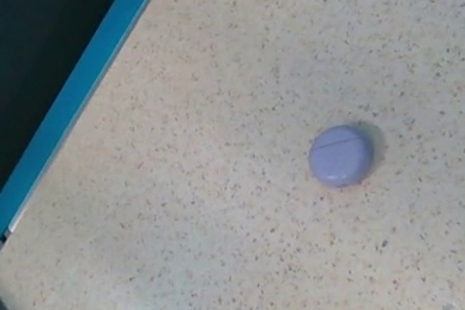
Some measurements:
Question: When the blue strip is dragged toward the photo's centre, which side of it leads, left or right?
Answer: Right

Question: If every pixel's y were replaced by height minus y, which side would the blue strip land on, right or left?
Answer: Left

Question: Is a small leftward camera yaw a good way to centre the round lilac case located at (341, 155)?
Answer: No

